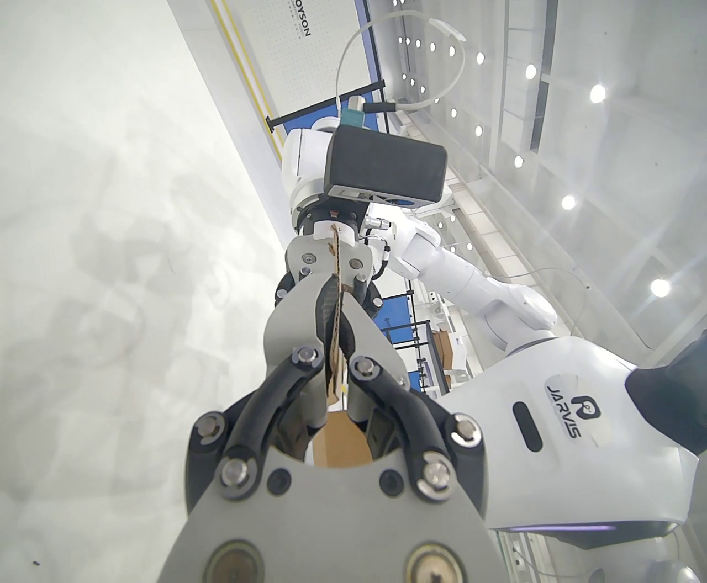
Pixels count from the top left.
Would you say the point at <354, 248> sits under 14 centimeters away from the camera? No.
